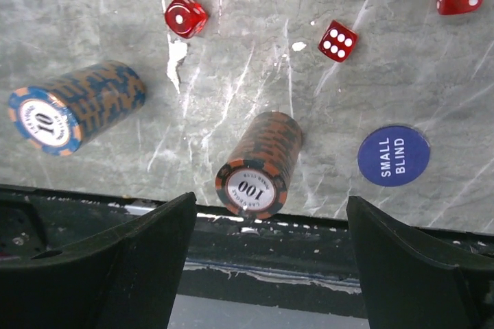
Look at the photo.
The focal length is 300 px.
Tell me if the tool tip is pointed at the red die at pixel column 339, row 38 with no more than 30 millimetres of miss. True or false?
Answer:
False
Report the distance the red die at pixel column 339, row 38 lies ahead of the fingertips along the gripper's heading. I need it in millimetres. No need to be exact. Say it as you would aloud.
Answer:
Seventy-four millimetres
In a straight line, how far is the blue round button at pixel column 394, row 149 from the fingertips in millimetres? No need to be exact. Say it as you would aloud.
Answer:
One hundred four millimetres
